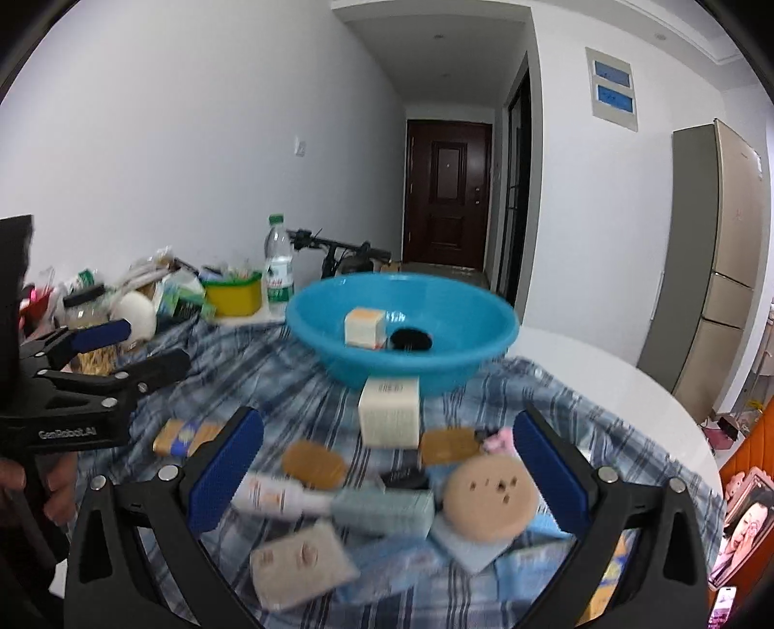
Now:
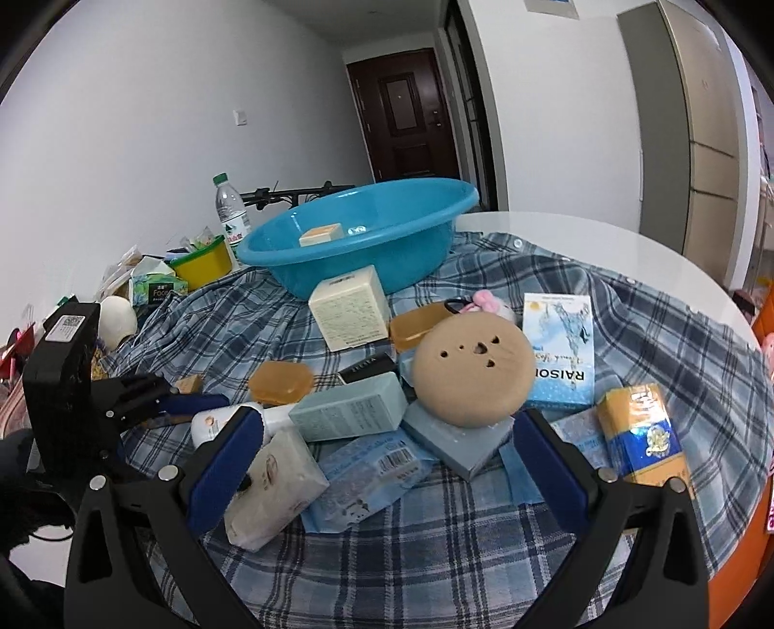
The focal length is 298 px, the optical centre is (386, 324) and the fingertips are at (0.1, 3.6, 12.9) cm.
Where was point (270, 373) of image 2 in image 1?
[304, 452]
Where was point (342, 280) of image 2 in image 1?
[390, 390]
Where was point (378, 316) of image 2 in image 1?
[415, 431]
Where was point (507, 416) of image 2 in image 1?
[508, 539]
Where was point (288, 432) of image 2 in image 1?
[328, 523]
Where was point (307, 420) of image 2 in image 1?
[348, 518]
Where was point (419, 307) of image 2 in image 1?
[449, 426]
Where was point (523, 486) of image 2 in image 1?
[508, 588]
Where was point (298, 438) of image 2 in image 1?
[334, 527]
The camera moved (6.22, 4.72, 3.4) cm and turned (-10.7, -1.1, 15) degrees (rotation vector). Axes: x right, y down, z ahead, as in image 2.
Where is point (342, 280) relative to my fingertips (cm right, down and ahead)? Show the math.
Same point in image 1: (390, 390)
Lens distortion: small
With the camera's turn undone = (390, 390) rotated by (10.7, 1.1, -15) degrees = (405, 330)
Disparity in x = 405 - 342 = 63 px
Pixels from centre = 405 - 386 = 19 px
Depth = (focal length × move right - pixels from centre × move ahead) / disparity = (298 × 6.22 - 19 × 3.4) / 63 = (1853.56 - 64.6) / 63 = 1788.96 / 63 = 28.4 cm
Right of the camera = (x - centre x) × depth / focal length = (342 - 386) × 28.4 / 298 = -4.2 cm
Down from the camera = (y - centre y) × depth / focal length = (280 - 324) × 28.4 / 298 = -4.2 cm
From the fingertips = (right, down, depth) - fingertips = (-4.2, -4.2, 28.4) - (0.1, 3.6, 12.9) = (-4.3, -7.8, 15.5) cm
Is that point where the fingertips would close? no
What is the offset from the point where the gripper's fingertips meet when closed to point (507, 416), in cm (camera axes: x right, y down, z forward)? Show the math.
Same point in image 1: (508, 539)
Lens distortion: too large to triangulate
Estimated depth ≈ 15.9 cm
Right of the camera ≈ 7.1 cm
Down from the camera ≈ 5.5 cm
From the fingertips = (right, down, depth) - fingertips = (7.1, 5.5, 15.9) - (0.1, 3.6, 12.9) = (7.0, 1.9, 3.0) cm
Is that point where the fingertips would close? no
